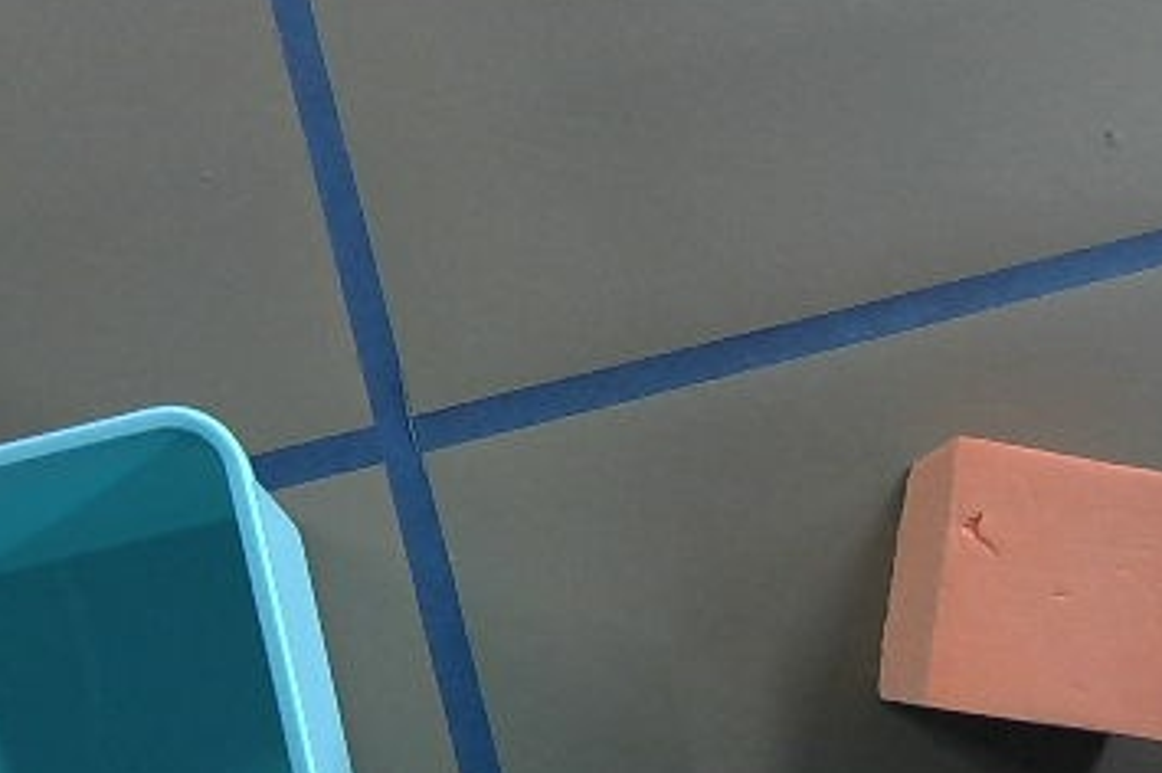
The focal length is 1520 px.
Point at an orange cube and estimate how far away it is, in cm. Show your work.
Pixel: (1055, 578)
Opposite edges: (1036, 722), (1074, 459)
Span in pixels = √((1074 − 1036)² + (722 − 459)²) = 266 px
Actual span ≈ 5.9 cm
Depth = focal length × actual span ÷ span in pixels = 1520 × 5.9 ÷ 266 = 33.7 cm
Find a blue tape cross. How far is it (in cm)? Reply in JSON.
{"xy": [371, 319], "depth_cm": 39.3}
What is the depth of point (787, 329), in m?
0.404
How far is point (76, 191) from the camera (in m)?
0.390
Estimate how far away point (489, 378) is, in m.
0.394
